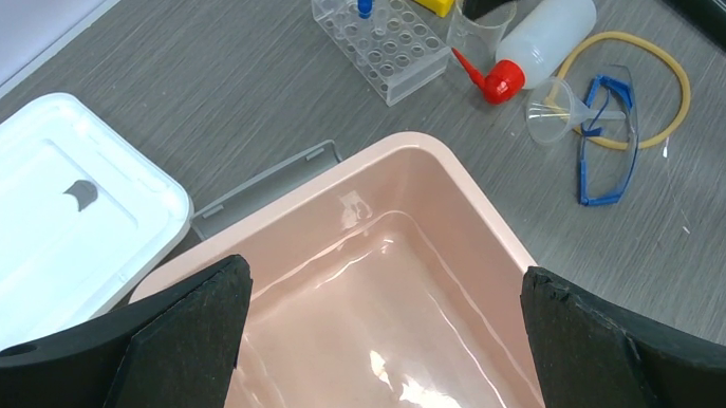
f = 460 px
Is there more horizontal room between the lid at pixel 69,215 and the right edge of the photo than between it and the left edge?
=> yes
Relative to the lid at pixel 69,215, which way, right or left in the camera view, is the gripper's sideways misalignment?
=> right
Starting a slow upward pan at the bottom of the picture, which would a viewer see before the other: the lid at pixel 69,215 or the blue cap at pixel 365,1?
=> the lid
